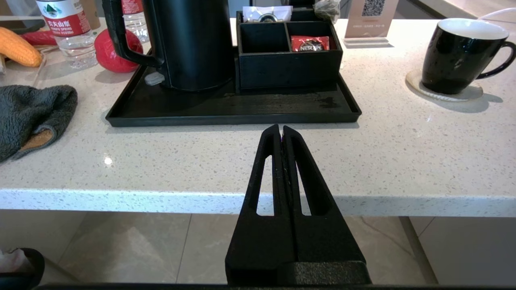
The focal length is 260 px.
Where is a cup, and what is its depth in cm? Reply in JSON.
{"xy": [468, 39], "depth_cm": 36.3}
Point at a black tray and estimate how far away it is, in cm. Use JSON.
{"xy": [149, 105], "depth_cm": 40.3}
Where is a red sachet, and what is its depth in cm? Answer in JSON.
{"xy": [305, 43], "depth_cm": 45.1}
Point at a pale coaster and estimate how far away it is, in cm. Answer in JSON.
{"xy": [472, 93], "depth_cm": 41.1}
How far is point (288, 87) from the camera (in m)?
0.437
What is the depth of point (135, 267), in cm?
109.3
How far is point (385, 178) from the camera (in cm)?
30.0
